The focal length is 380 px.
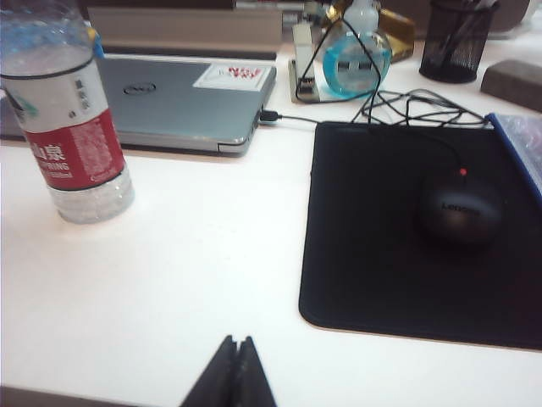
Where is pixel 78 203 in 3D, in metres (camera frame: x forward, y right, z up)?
(0.310, -0.158, -0.001)

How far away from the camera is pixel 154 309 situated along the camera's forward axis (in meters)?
0.256

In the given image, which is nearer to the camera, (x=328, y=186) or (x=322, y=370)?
(x=322, y=370)

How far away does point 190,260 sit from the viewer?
291 mm

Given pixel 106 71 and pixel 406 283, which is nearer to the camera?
pixel 406 283

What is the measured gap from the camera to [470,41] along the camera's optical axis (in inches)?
21.61

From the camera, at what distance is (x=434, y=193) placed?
0.305m

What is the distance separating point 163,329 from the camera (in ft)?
0.804

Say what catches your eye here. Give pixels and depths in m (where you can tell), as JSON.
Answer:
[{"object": "black mesh pen holder", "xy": [457, 38]}, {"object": "black mouse", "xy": [459, 211], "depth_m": 0.284}]

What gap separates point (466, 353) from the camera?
0.755ft

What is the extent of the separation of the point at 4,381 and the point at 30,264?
0.095m

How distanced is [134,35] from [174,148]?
441mm

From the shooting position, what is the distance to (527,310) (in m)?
0.249

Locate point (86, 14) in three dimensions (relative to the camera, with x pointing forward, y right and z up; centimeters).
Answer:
(76.0, -37.2, 36.8)

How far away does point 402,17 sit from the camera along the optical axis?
2.188 feet

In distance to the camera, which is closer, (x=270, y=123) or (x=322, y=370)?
(x=322, y=370)

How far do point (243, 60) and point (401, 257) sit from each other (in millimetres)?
475

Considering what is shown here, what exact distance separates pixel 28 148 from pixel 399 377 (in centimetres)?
42.8
